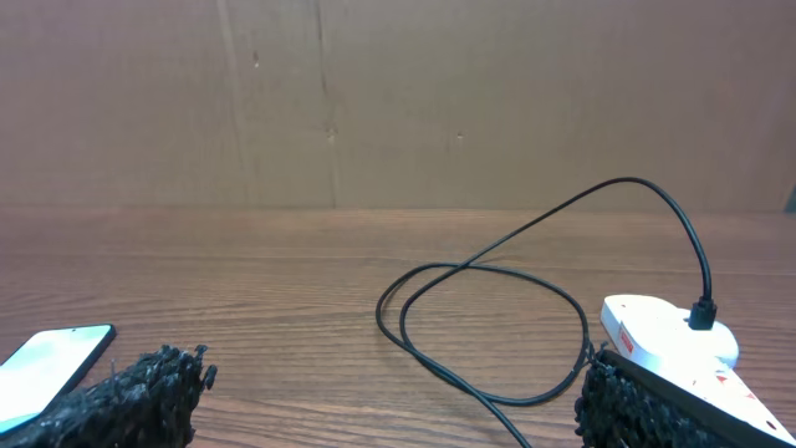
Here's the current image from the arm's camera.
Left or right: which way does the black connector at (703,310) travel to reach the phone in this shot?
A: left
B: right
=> A: left
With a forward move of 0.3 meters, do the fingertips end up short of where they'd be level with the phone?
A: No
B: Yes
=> A: No
